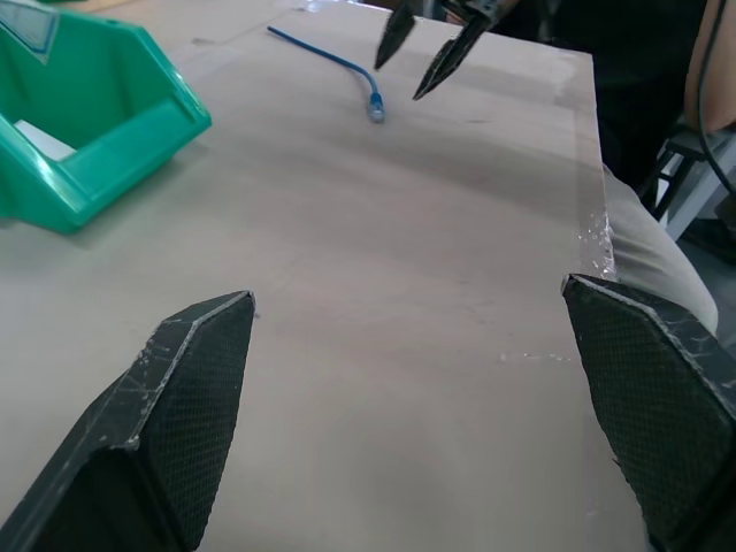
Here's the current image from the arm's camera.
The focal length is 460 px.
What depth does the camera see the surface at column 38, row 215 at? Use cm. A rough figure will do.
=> roughly 23 cm
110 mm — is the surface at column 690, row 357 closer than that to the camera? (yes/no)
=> yes
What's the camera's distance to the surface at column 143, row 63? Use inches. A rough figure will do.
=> roughly 11 in
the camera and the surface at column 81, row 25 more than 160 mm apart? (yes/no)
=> yes
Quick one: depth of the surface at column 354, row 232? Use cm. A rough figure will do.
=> roughly 26 cm
